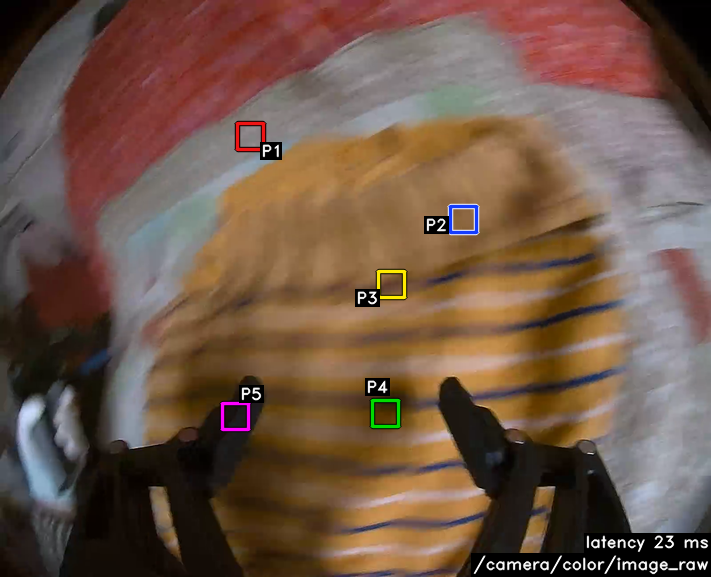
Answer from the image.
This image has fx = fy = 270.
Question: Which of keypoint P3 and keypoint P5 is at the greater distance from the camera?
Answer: Keypoint P3

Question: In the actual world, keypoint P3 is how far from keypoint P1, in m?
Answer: ~0.324 metres

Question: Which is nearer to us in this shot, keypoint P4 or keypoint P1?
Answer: Keypoint P4

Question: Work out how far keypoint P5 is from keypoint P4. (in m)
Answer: ~0.088 metres

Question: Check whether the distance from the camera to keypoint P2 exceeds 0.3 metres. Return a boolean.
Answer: False

